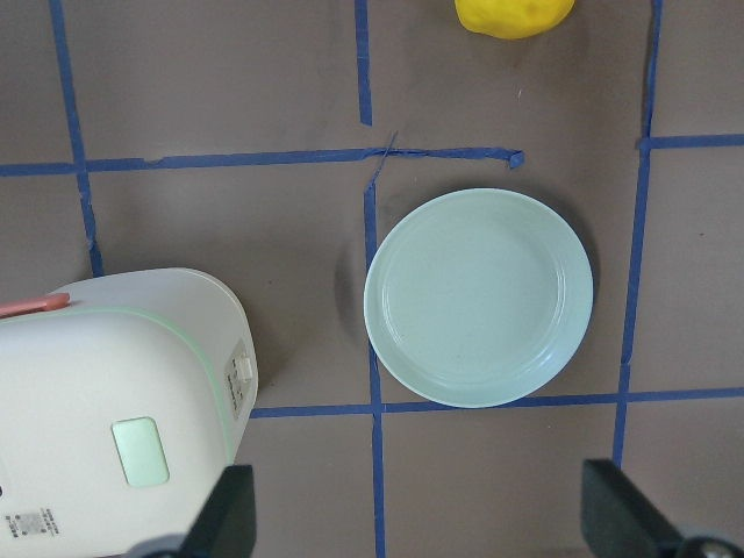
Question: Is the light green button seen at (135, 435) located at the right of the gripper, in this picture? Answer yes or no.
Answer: no

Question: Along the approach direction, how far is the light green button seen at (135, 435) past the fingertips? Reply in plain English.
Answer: Ignoring sideways offset, the light green button seen at (135, 435) is ahead of the fingertips along the approach axis by 155 mm.

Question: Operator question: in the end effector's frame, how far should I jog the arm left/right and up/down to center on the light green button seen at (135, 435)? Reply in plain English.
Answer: To center the light green button seen at (135, 435) on the tool axis, the gripper moves 154 mm left and 49 mm down.

